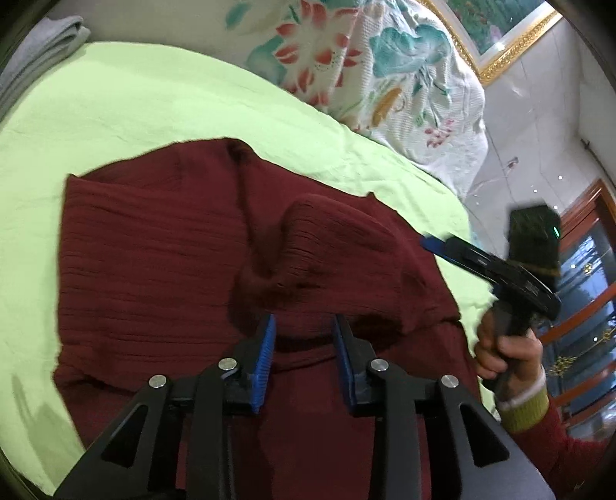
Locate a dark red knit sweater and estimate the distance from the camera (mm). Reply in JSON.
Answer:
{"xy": [153, 262], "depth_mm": 134}

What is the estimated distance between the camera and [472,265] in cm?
17.1

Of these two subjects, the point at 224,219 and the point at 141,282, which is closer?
the point at 141,282

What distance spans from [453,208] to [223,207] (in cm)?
80.0

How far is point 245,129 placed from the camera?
26.5 centimetres

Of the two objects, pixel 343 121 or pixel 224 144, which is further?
pixel 343 121

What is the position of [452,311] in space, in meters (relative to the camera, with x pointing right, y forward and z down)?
(0.236, 0.320, 0.081)

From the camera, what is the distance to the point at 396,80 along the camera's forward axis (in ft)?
1.308

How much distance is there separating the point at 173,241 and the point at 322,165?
0.261 m

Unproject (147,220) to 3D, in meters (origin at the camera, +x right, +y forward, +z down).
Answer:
(-0.112, 0.143, -0.028)

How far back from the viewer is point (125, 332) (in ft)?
0.337

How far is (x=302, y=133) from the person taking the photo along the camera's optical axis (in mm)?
341

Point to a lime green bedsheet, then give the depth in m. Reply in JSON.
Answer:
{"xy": [153, 107], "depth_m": 0.188}

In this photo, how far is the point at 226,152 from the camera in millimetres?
218

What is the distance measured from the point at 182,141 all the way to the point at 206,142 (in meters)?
0.027

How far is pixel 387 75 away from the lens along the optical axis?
1.243 ft

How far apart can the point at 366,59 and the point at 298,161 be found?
28.6 centimetres

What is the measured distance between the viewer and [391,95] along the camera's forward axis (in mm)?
430

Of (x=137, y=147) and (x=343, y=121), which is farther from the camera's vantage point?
(x=343, y=121)

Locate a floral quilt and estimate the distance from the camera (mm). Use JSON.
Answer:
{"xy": [385, 69], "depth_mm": 365}

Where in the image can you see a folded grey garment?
(39,57)
